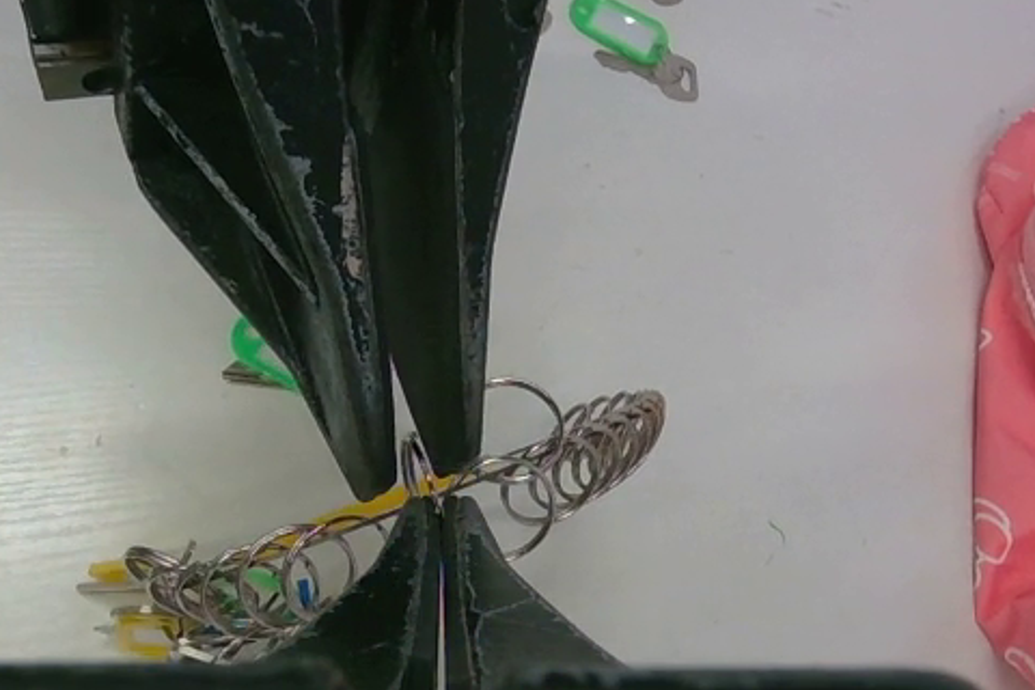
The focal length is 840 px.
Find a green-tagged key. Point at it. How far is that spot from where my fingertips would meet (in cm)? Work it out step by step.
Where the fingertips would meet: pixel (444, 512), depth ≈ 14.9 cm
Green-tagged key: pixel (600, 16), depth ≈ 38.2 cm
Forward = object depth − fingertip depth = 38.2 − 14.9 = 23.3 cm
Right of the fingertips ≈ 6.8 cm
Down from the fingertips ≈ -19.9 cm
Straight-line distance = √(forward² + right² + down²) = √(23.3² + 6.8² + (-19.9)²) = 31.4 cm
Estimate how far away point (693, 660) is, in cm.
29.1
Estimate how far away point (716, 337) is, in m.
0.343
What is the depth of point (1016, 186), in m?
0.411
